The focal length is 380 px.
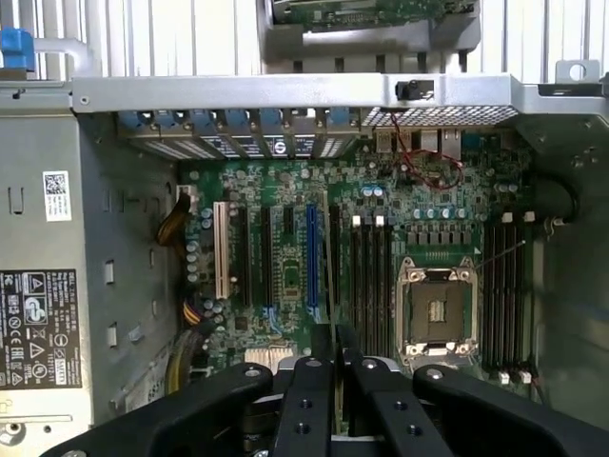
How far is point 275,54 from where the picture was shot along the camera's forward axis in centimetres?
35.1

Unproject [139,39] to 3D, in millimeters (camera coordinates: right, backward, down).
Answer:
(-154, -347, -181)

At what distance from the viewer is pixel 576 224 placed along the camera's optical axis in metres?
0.30

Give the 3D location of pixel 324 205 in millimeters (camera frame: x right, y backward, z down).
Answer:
(19, -340, -25)

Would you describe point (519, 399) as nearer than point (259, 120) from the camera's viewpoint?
Yes

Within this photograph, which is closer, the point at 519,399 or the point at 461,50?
the point at 519,399

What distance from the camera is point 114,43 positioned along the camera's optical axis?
34.7 centimetres

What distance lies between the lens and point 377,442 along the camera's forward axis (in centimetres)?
8.0

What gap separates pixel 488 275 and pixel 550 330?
2.71 inches

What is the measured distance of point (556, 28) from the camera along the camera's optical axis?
360mm

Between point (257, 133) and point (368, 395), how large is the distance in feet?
0.60

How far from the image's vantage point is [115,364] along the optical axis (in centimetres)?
22.5

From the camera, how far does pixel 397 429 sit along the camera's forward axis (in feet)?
0.25

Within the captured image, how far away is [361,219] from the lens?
0.34 m

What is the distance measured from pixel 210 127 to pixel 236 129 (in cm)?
1.6

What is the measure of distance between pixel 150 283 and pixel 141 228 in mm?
44

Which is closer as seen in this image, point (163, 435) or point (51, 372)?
point (163, 435)
